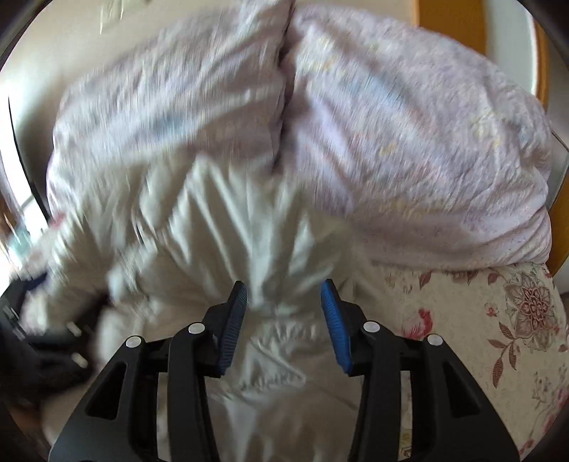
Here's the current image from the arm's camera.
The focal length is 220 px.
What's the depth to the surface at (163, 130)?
9.3 inches

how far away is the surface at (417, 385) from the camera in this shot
2.1 inches

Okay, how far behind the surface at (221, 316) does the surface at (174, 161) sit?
1.9 inches

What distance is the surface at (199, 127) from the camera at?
8.6 inches

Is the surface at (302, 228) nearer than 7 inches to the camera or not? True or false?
true

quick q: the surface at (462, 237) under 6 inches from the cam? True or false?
false

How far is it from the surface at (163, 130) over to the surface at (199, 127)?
2.6 inches

